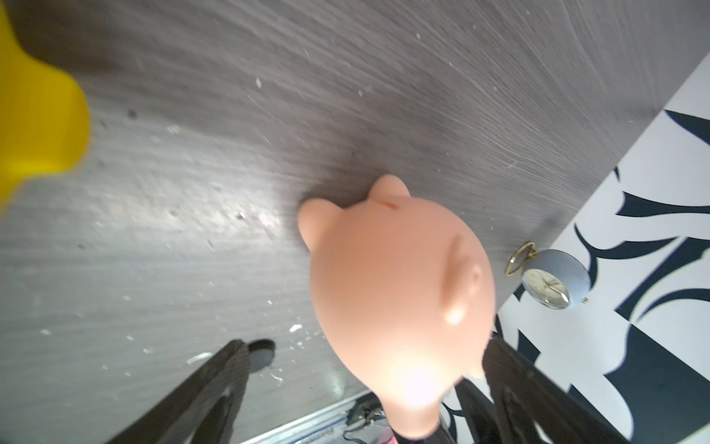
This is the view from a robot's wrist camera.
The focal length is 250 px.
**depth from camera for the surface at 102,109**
I'd say 9.7 cm.

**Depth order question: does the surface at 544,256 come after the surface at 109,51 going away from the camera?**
yes

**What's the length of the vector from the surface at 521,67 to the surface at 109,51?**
I'd say 25.1 cm.

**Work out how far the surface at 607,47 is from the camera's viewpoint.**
It's about 24.4 cm away.

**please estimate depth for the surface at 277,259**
Approximately 17.9 cm.

